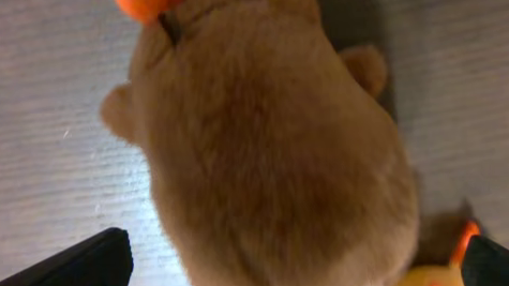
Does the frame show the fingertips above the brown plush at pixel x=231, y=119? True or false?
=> false
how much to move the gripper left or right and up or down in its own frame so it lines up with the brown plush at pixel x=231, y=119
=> 1.5 centimetres to the left, 3.7 centimetres up
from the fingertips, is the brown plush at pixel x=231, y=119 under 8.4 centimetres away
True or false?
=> true
